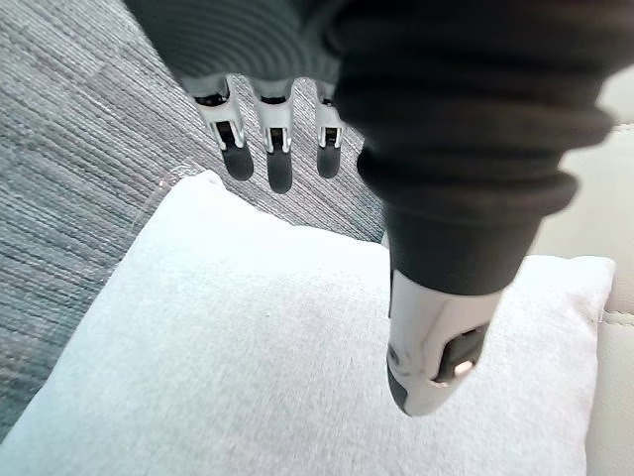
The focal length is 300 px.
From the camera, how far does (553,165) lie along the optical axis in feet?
0.167

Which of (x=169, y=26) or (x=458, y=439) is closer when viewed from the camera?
(x=169, y=26)

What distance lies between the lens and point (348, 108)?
0.057 m

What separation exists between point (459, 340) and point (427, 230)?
2.9cm

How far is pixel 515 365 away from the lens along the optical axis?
19.5 centimetres

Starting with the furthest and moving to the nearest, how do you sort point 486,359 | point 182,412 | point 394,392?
1. point 486,359
2. point 182,412
3. point 394,392

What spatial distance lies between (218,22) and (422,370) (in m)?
0.093

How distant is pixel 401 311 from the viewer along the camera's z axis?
70 mm

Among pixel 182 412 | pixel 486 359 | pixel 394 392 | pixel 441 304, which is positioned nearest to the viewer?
pixel 441 304

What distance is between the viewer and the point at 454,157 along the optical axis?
0.049 m

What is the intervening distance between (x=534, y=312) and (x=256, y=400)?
20.0cm

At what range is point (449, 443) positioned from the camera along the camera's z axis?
16.2 centimetres

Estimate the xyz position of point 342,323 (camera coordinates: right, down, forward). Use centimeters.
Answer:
(1.0, 4.6, 18.1)

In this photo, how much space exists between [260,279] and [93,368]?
103 millimetres

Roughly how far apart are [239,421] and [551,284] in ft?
0.781

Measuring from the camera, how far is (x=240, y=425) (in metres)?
0.145

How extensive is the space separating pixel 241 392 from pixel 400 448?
0.283 ft

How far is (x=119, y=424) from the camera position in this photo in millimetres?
145

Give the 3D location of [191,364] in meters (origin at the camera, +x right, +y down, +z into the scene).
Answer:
(-0.072, 0.064, 0.164)

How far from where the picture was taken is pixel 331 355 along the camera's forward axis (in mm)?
170

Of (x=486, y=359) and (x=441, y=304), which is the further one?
(x=486, y=359)

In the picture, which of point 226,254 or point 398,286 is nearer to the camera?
point 398,286

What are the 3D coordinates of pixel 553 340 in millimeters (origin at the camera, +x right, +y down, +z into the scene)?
(155, 64, 205)
